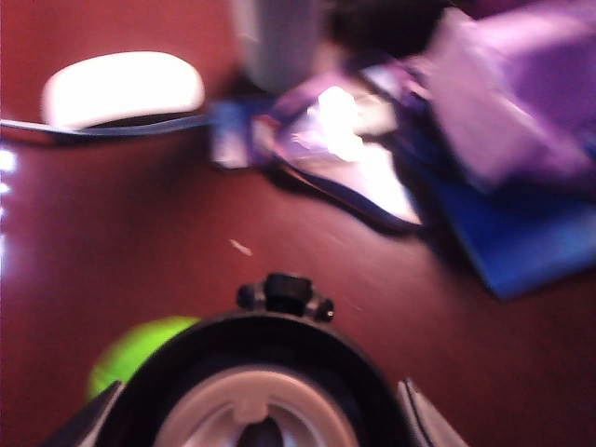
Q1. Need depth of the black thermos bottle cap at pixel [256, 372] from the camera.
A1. 0.086 m

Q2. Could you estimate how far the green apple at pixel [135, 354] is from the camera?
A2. 0.191 m

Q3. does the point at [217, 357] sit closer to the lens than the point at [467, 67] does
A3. yes

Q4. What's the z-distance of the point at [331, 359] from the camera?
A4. 0.089 m

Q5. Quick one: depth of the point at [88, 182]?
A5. 0.308 m

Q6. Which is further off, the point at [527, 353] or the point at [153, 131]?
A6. the point at [153, 131]

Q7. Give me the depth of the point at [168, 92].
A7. 0.330 m

